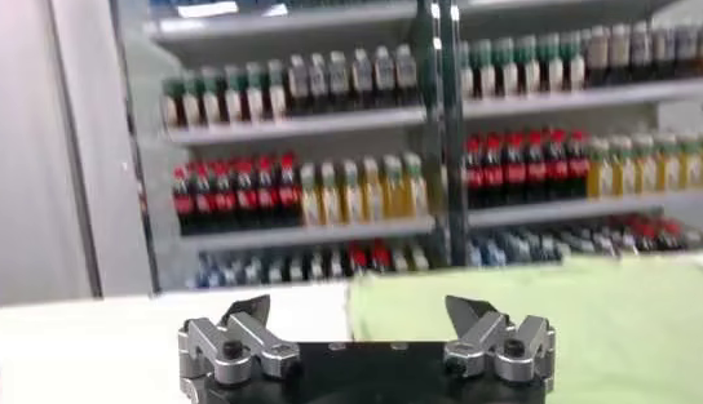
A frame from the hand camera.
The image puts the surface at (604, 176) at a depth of 1.15 meters.
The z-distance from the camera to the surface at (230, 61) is 1.32 meters.
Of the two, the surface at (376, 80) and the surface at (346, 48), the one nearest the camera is the surface at (376, 80).
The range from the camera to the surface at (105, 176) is 1.69 meters.
